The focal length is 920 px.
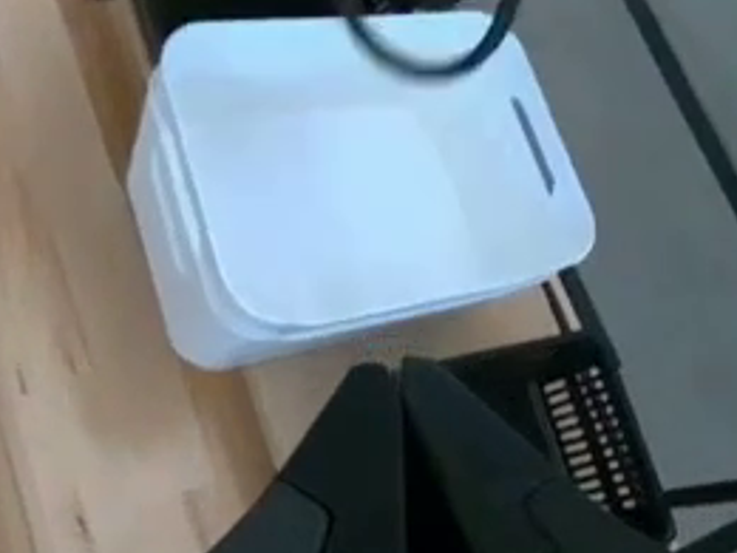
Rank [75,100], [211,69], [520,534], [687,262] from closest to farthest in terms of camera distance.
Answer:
[520,534] < [211,69] < [75,100] < [687,262]

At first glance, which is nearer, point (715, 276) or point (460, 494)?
point (460, 494)

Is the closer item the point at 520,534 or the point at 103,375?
the point at 520,534

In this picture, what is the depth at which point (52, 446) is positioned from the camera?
0.449 metres

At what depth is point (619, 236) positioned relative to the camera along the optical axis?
1.874 m

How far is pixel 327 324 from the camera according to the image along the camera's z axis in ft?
1.343

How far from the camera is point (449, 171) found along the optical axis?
506 millimetres

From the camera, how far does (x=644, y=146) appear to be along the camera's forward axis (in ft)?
6.588

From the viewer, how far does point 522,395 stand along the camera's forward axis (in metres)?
0.525

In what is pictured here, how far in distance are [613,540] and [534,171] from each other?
1.355 ft

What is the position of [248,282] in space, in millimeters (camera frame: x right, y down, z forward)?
(-57, 3, 431)

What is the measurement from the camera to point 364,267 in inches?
18.30

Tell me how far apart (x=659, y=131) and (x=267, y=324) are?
1831 mm

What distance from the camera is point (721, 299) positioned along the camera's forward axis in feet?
6.364

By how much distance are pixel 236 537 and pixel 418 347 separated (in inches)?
18.14

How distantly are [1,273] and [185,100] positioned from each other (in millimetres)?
143

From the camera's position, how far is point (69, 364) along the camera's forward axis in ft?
1.528

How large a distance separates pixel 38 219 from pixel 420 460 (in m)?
0.444

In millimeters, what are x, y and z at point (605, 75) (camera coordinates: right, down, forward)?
(512, -440, 2038)

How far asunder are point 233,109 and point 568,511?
392 millimetres

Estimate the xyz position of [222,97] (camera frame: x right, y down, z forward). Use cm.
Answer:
(-7.0, -8.5, 43.1)

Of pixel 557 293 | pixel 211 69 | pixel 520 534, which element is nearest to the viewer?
pixel 520 534

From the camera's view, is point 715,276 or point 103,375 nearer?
point 103,375
